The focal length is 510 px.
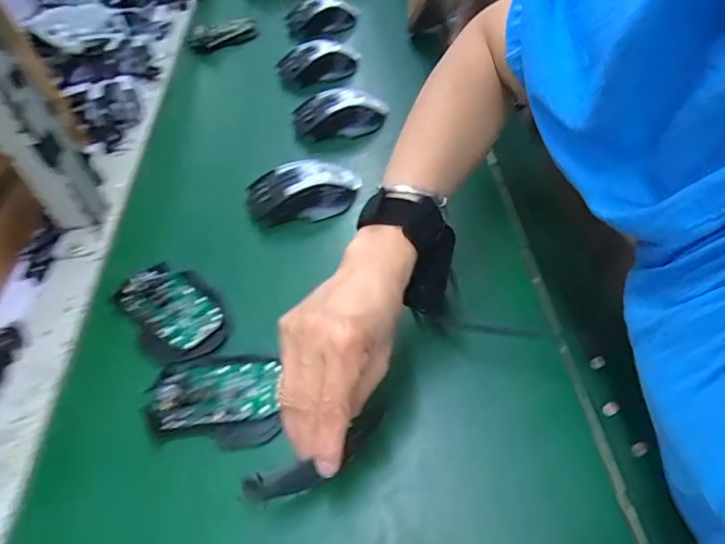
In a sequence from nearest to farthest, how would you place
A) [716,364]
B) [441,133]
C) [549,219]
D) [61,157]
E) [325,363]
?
[716,364]
[325,363]
[441,133]
[61,157]
[549,219]

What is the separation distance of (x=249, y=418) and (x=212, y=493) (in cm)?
5.4

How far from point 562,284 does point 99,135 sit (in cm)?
65.7

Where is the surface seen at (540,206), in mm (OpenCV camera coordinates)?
(256, -95, 711)

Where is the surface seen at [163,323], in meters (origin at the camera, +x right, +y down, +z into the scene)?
(-0.169, 0.044, 0.450)

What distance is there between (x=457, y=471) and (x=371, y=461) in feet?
0.200

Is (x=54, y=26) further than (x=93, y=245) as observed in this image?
Yes

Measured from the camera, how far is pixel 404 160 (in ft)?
1.240

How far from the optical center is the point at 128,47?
0.768 meters

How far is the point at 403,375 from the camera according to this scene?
382 mm

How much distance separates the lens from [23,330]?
476mm

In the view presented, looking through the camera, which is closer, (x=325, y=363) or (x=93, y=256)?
(x=325, y=363)

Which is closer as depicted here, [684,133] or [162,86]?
[684,133]

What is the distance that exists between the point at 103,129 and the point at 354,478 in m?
0.545

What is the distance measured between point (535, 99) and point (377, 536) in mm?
289

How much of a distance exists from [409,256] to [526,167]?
397 mm

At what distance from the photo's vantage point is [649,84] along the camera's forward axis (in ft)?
0.726

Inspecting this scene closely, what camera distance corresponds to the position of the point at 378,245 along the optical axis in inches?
14.03

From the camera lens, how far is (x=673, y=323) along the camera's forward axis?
228mm

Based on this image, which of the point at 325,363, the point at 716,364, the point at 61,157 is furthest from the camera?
the point at 61,157

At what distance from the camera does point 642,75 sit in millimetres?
222

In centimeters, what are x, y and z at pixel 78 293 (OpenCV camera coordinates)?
(-26.5, 2.0, 49.9)

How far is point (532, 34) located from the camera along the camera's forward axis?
306mm
